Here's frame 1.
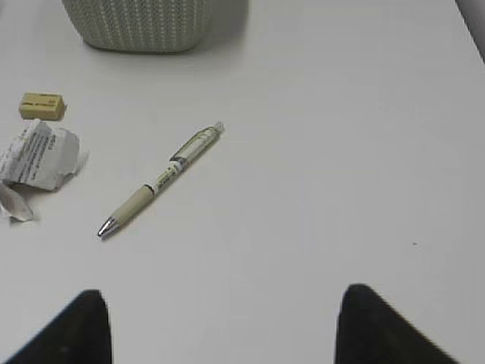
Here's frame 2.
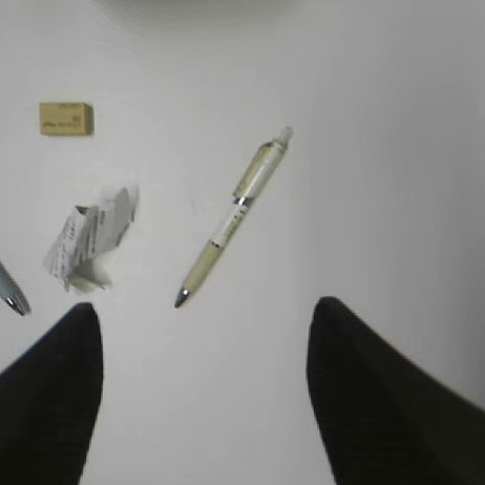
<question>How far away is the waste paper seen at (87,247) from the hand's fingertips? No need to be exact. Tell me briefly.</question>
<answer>The fingertips are 0.24 meters from the waste paper seen at (87,247).</answer>
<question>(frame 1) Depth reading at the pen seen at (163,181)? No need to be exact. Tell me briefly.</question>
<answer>Close to 0.43 meters.</answer>
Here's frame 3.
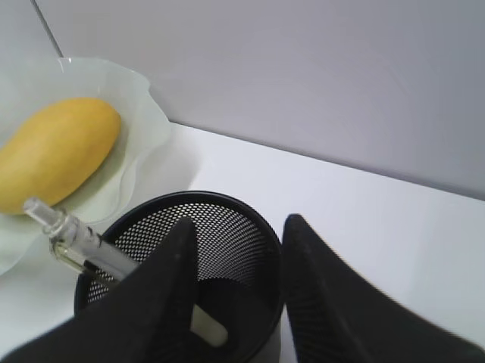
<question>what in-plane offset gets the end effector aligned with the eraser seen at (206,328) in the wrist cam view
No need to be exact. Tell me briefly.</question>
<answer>The move is 0.02 meters to the left and 0.07 meters down.</answer>
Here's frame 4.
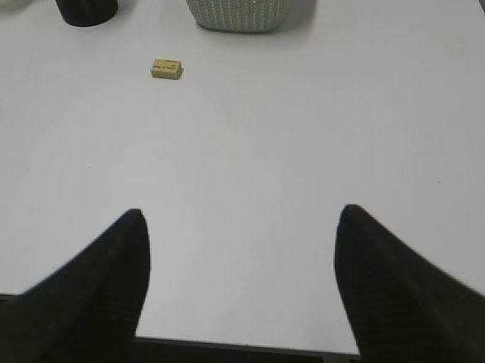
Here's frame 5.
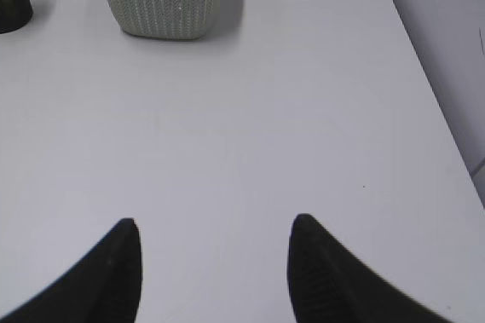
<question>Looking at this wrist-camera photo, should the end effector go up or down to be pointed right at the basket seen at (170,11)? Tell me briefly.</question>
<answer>It has to go up to point at the basket seen at (170,11).</answer>
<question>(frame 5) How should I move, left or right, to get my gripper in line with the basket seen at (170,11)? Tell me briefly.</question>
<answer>Left for the basket seen at (170,11).</answer>
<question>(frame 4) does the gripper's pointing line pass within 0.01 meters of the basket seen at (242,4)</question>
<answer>No</answer>
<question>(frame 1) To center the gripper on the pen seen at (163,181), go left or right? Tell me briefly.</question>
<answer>Left, no doubt.</answer>
